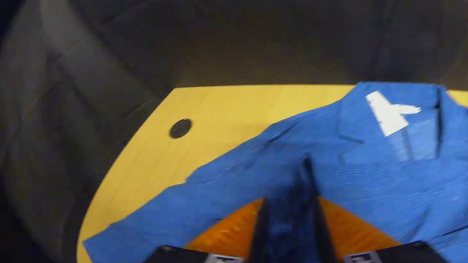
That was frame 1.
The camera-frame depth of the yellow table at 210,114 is 35.2 cm.
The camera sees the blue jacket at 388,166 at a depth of 16.5 cm.
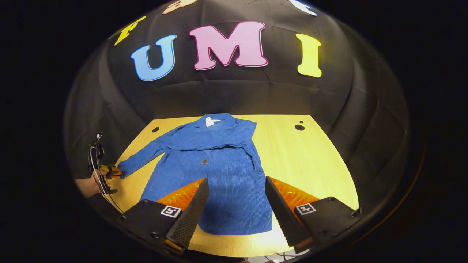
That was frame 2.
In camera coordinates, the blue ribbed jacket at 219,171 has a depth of 34.3 cm.
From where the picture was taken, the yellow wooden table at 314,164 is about 33.3 cm away.
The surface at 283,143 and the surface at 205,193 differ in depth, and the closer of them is the surface at 205,193.
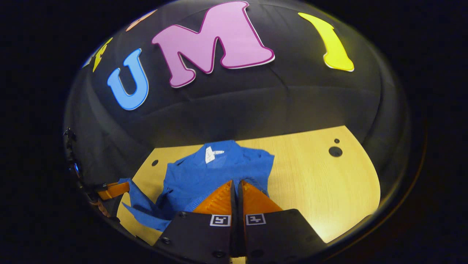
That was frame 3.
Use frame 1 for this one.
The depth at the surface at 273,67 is 32.6 cm.
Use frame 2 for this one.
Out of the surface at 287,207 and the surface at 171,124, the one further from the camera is the surface at 171,124.
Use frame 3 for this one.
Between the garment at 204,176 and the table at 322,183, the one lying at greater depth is the garment.
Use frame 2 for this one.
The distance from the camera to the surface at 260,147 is 43.8 cm.
